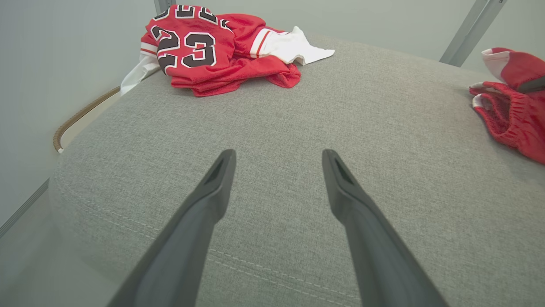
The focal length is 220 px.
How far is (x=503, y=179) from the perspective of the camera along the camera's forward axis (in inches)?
8.61

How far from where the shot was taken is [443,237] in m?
0.18

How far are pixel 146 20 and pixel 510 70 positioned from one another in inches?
34.58

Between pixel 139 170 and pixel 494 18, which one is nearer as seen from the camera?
pixel 139 170

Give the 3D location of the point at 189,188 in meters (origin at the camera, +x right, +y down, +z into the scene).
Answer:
(-0.076, 0.032, 0.198)

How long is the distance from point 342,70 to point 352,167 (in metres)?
0.19

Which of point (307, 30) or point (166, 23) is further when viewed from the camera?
point (307, 30)

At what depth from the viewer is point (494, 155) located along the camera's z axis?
0.781ft

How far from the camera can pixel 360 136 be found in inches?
9.47

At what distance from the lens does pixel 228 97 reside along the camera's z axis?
0.878 feet

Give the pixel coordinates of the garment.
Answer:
(519, 115)

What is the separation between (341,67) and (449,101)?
0.16m

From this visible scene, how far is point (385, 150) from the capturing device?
23.1cm

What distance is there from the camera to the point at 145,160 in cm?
21.1

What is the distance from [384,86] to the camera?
0.31 m

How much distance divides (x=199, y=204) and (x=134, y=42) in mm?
781

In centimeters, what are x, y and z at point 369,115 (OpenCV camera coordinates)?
(11.9, -4.7, 26.3)

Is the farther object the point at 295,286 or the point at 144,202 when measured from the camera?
the point at 144,202
